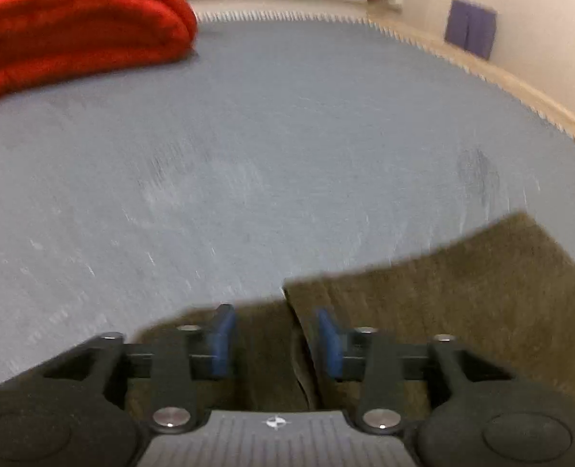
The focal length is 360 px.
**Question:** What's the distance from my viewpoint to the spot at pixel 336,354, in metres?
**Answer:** 0.099 metres

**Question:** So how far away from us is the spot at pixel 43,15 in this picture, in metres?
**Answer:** 0.457 metres

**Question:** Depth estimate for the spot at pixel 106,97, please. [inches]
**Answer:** 21.4 inches

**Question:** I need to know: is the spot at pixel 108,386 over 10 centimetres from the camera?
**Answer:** no

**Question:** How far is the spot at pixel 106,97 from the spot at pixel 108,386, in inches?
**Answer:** 24.4 inches

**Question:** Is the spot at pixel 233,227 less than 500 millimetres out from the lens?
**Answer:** yes

